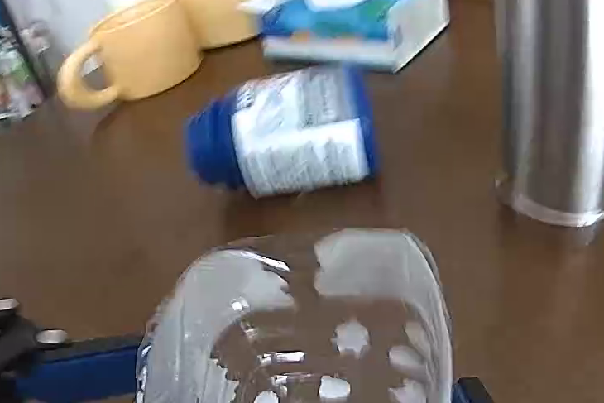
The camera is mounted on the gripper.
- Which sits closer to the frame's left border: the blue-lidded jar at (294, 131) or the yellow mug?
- the yellow mug
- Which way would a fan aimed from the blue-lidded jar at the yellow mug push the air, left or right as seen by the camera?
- left
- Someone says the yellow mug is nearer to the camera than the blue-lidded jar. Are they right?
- no
